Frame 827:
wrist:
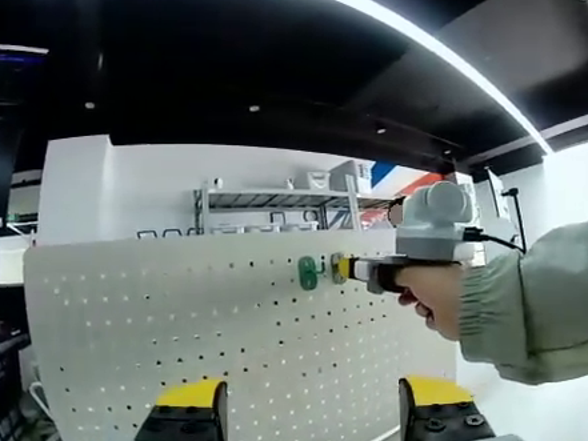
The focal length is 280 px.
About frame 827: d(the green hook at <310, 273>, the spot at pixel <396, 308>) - 176 mm
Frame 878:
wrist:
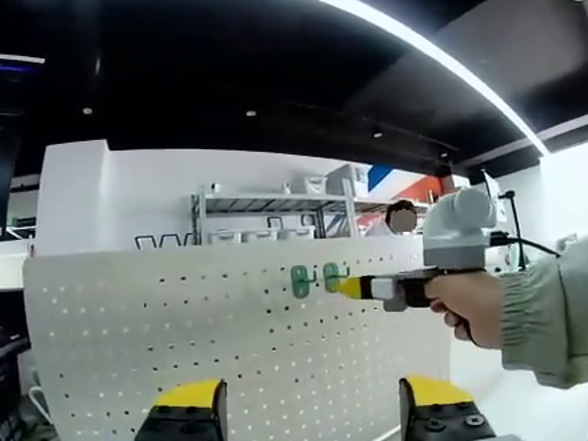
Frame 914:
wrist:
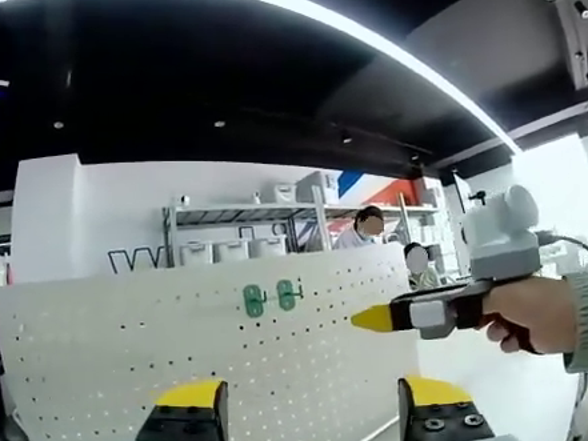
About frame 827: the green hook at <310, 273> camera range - 366 mm
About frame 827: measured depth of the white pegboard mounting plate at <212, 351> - 292 mm
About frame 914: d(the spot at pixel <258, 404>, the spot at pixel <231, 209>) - 2359 mm
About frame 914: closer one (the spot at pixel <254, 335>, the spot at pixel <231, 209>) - the spot at pixel <254, 335>
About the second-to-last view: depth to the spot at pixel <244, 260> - 345 mm
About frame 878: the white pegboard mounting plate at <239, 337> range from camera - 319 mm
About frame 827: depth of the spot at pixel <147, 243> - 287 mm
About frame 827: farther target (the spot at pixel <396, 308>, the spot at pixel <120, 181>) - the spot at pixel <120, 181>
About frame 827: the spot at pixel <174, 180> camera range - 2710 mm
